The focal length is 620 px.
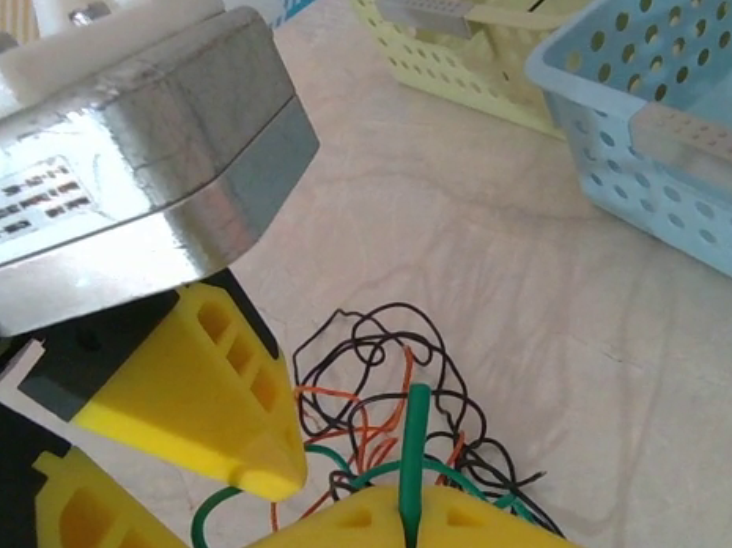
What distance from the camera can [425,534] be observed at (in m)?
0.074

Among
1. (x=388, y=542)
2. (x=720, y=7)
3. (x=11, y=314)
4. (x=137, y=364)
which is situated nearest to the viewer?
(x=388, y=542)

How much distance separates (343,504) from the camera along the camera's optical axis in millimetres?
83

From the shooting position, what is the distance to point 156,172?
7.2 cm

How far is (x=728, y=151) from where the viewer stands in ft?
0.570

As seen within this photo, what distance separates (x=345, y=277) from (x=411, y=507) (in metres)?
0.264

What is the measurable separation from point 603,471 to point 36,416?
1.089 feet

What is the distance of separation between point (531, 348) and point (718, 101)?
0.162m

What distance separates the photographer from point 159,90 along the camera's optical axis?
0.227 feet

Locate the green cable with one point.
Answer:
(413, 444)

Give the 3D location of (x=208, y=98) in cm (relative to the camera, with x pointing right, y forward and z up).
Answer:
(-1.8, 7.4, 2.1)

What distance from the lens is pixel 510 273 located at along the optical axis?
0.958 feet

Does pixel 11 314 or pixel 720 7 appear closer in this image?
pixel 11 314

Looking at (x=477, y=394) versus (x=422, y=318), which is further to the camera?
(x=422, y=318)

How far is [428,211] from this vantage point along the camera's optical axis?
0.347m

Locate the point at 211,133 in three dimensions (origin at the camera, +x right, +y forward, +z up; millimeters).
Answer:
(-18, 74, 16)

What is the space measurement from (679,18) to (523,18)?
73 millimetres

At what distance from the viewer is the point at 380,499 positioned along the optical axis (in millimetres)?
84
